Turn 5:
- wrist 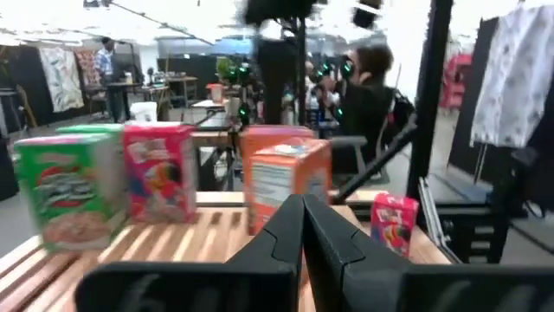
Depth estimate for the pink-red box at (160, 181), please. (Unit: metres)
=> I'd estimate 0.35 m.
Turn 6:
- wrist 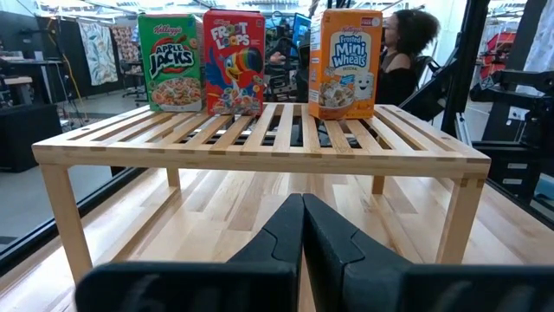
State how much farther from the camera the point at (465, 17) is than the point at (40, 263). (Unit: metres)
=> The point at (465, 17) is 0.27 m farther back.
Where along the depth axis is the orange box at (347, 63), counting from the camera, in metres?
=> It's about 0.33 m away.
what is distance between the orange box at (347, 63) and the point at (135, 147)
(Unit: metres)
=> 0.25 m
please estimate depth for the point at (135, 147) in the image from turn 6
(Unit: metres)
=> Depth: 0.25 m.
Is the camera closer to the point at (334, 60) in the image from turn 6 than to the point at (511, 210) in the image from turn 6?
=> Yes.
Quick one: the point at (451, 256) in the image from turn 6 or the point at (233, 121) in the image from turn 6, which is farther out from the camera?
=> Probably the point at (233, 121) in the image from turn 6.
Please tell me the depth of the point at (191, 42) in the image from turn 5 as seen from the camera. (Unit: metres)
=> Its depth is about 4.59 m.
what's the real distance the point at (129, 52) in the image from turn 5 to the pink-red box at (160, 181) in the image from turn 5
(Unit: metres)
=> 5.04 m
